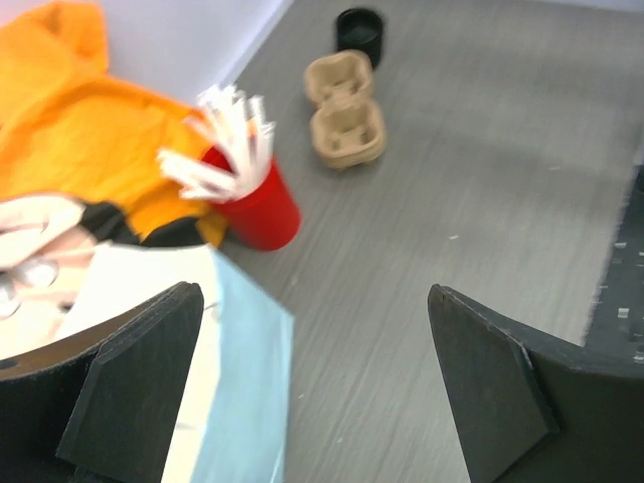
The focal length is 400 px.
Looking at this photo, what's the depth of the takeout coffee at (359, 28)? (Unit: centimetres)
69.9 cm
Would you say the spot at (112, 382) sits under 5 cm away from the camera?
No
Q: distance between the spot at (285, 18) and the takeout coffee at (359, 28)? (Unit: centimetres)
23.5 cm
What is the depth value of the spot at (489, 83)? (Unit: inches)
26.3 in
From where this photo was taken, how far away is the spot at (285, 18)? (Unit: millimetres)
849 mm
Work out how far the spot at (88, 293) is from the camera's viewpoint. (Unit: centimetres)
33.9 cm
